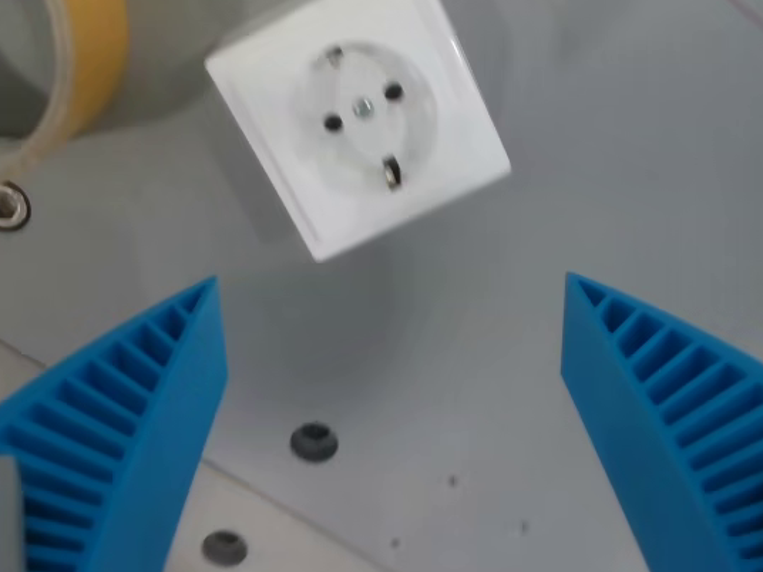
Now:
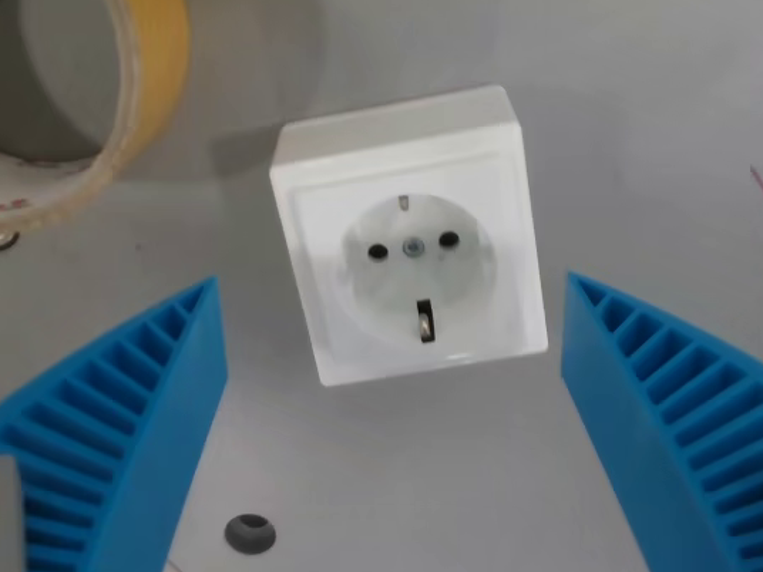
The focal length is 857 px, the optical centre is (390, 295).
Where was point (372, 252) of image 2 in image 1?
[327, 124]
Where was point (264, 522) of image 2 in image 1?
[325, 433]
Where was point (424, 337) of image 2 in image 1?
[391, 184]
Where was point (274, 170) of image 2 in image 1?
[208, 62]
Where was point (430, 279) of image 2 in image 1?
[388, 137]
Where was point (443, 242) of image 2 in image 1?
[388, 96]
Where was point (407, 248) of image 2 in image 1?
[358, 110]
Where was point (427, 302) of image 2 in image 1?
[392, 158]
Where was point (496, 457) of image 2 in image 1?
[519, 309]
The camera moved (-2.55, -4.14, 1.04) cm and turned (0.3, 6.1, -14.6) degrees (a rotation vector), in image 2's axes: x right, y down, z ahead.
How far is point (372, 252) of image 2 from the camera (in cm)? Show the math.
Same point in image 1: (327, 124)
Lens distortion: small
Without the rotation = (327, 124) rotated by (-0.3, -6.1, 14.6) degrees = (281, 105)
Parallax in y = 105 - 252 = -147 px
Pixels from centre = 105 - 295 = -190 px
Depth = (focal length × move down - pixels from centre × move ahead) / parallax = (857 × (-4.14) - (-190) × 1.04) / (-147) = (-3547.98 - (-197.6)) / (-147) = -3350.38 / (-147) = 22.8 cm
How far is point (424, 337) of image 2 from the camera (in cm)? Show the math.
Same point in image 1: (391, 184)
Lens distortion: small
Without the rotation = (391, 184) rotated by (-0.3, -6.1, 14.6) degrees = (328, 180)
Parallax in y = 180 - 337 = -157 px
Pixels from centre = 180 - 295 = -115 px
Depth = (focal length × move down - pixels from centre × move ahead) / parallax = (857 × (-4.14) - (-115) × 1.04) / (-157) = (-3547.98 - (-119.6)) / (-157) = -3428.38 / (-157) = 21.8 cm
